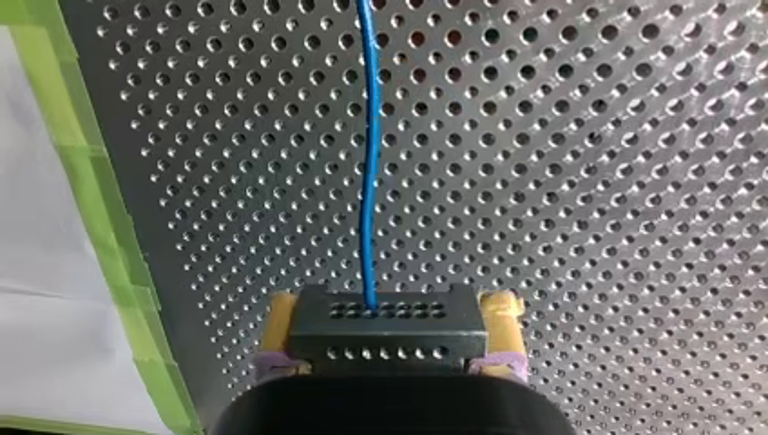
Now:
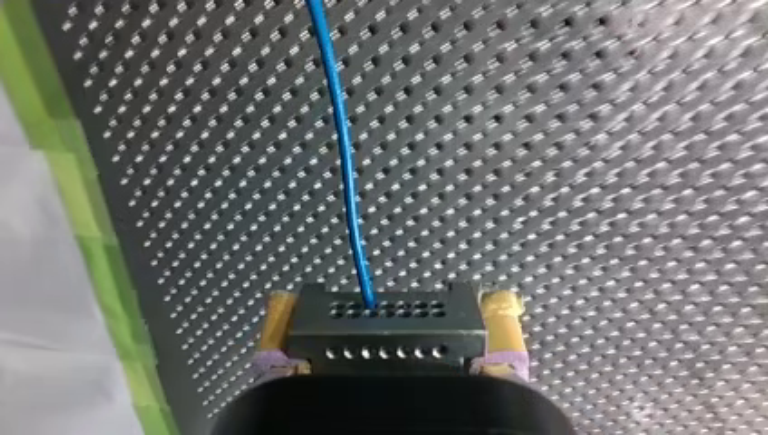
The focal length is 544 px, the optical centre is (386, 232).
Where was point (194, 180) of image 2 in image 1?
[201, 66]
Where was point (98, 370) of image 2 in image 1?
[94, 319]
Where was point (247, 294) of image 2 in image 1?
[268, 221]
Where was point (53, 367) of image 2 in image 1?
[42, 315]
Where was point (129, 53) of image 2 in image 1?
out of view
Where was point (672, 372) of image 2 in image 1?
out of view
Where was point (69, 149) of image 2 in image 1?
[44, 28]
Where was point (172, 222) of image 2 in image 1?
[175, 126]
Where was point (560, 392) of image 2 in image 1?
[653, 342]
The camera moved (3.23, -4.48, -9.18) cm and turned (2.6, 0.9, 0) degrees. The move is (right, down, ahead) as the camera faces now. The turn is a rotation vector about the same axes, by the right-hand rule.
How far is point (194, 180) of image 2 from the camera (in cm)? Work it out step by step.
In image 1: (201, 66)
Lens distortion: small
Corrected for the turn = (201, 66) rotated by (-2.6, -0.9, 0) degrees = (194, 92)
Disparity in y = 92 - 180 = -88 px
Pixels from centre = 92 - 232 = -140 px
Depth = (focal length * move down - pixels from centre * move ahead) / disparity = (544 * (-4.48) - (-140) * (-9.18)) / (-88) = (-2437.12 - 1285.2) / (-88) = -3722.32 / (-88) = 42.3 cm
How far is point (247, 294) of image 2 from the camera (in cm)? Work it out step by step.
In image 1: (268, 221)
Lens distortion: small
Corrected for the turn = (268, 221) rotated by (-2.6, -0.9, 0) degrees = (259, 246)
Disparity in y = 246 - 294 = -48 px
Pixels from centre = 246 - 232 = 14 px
Depth = (focal length * move down - pixels from centre * move ahead) / disparity = (544 * (-4.48) - 14 * (-9.18)) / (-48) = (-2437.12 - (-128.52)) / (-48) = -2308.6 / (-48) = 48.1 cm
